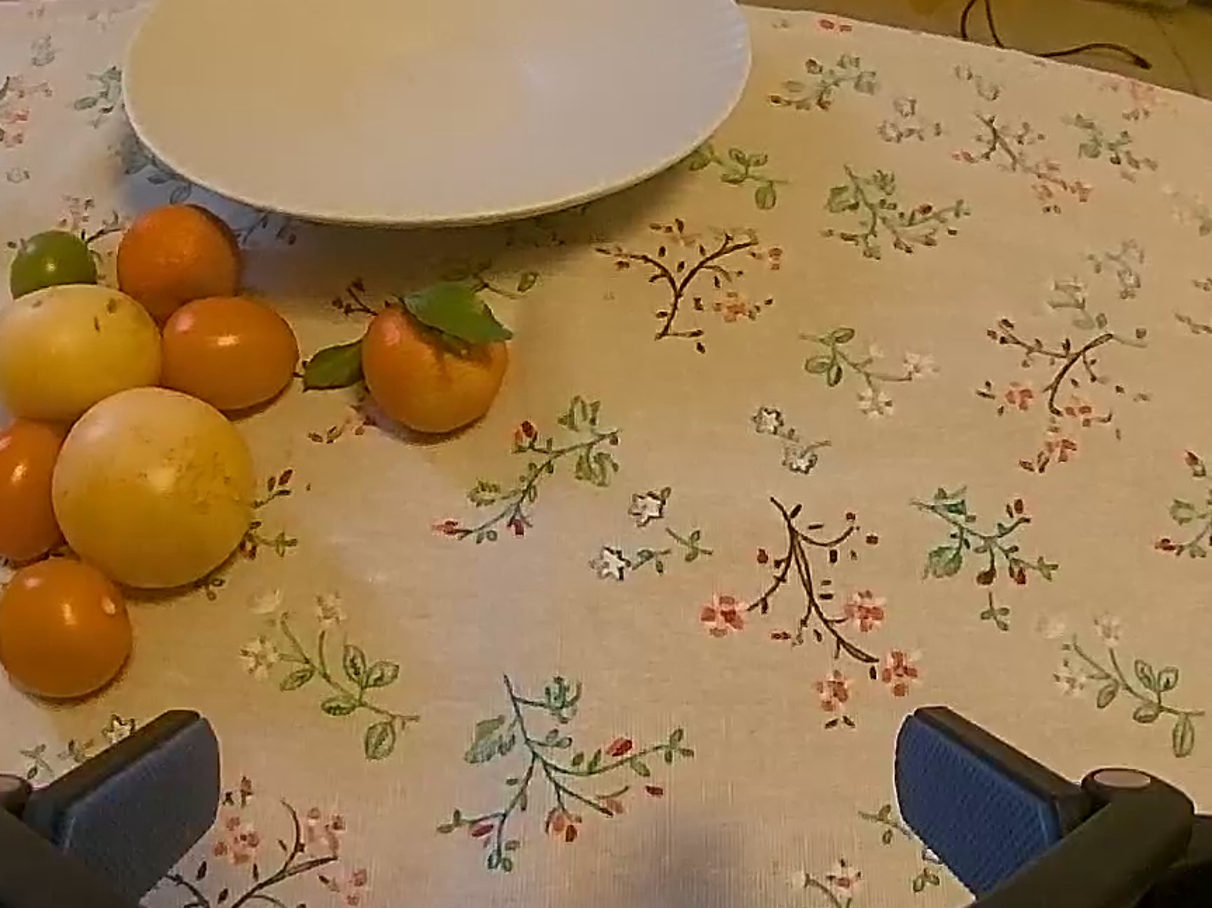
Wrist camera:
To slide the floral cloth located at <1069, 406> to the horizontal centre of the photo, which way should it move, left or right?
left
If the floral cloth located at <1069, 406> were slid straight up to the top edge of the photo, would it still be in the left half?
no
